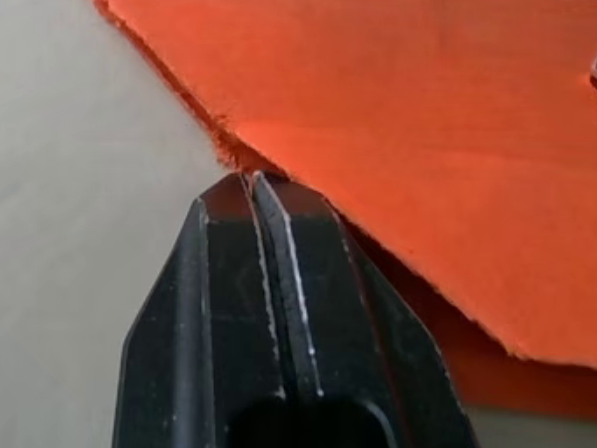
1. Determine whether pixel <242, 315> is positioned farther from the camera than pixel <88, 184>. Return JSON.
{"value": false}
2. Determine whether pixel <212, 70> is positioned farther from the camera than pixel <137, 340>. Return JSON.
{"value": true}
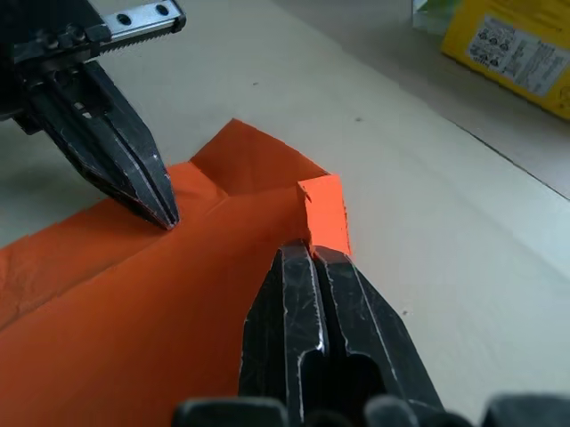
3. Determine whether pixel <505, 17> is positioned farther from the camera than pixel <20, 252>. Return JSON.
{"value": true}
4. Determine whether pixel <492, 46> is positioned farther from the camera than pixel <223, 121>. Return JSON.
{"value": true}
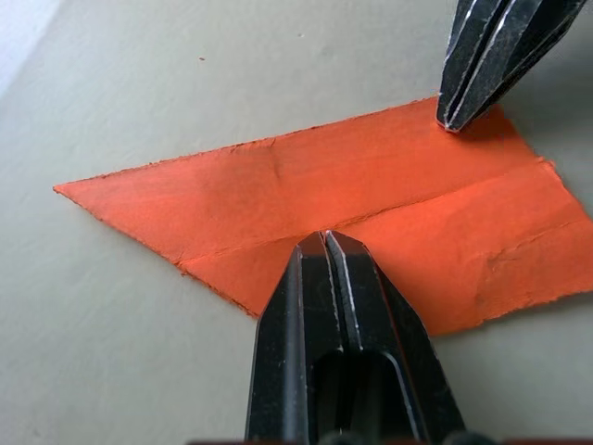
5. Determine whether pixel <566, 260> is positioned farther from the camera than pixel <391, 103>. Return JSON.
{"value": false}
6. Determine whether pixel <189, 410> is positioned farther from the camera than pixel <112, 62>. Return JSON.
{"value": false}
